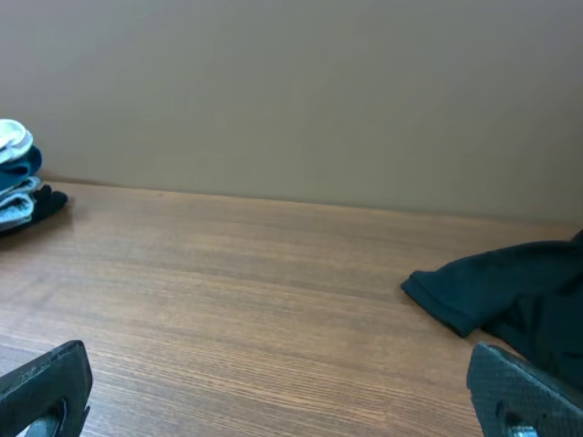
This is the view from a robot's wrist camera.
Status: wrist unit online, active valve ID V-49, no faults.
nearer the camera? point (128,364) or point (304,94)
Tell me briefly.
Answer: Point (128,364) is the nearer one.
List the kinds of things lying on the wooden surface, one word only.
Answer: Fabric
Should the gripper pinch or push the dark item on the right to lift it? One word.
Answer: Pinch
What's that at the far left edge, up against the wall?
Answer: A stack of folded fabric
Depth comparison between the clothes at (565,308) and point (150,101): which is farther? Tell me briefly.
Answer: Point (150,101), I'd say.
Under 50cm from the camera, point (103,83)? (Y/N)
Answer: N
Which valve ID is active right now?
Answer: The active valve ID is V-49.
